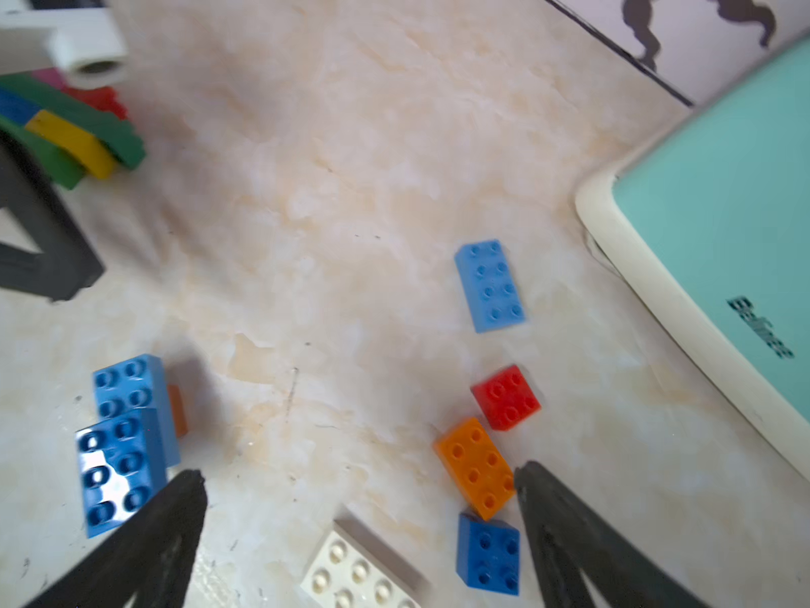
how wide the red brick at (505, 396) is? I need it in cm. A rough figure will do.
4 centimeters
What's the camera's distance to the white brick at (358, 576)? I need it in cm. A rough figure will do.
20 centimeters
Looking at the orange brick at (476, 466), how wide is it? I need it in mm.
35 millimeters
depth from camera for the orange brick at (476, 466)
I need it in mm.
222 millimeters
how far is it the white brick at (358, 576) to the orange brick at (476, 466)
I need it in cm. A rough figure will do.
9 centimeters
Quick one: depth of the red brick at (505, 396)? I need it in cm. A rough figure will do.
24 centimeters
